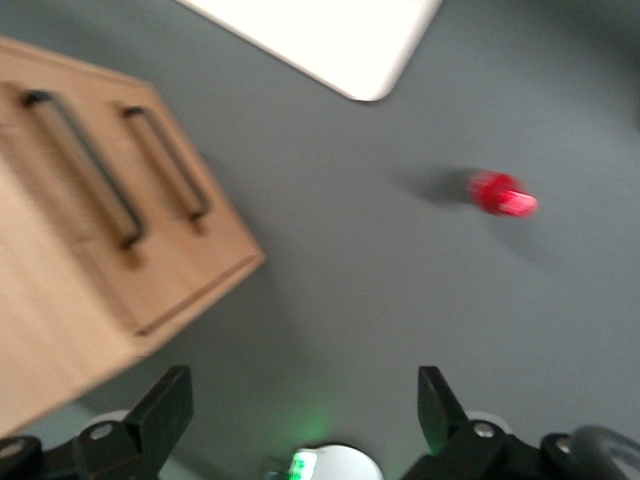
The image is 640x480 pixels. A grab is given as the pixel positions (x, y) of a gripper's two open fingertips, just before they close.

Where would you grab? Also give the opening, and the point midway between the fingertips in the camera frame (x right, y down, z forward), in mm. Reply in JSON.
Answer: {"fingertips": [[479, 203], [536, 194]], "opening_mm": 65, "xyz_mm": [220, -50, 461]}

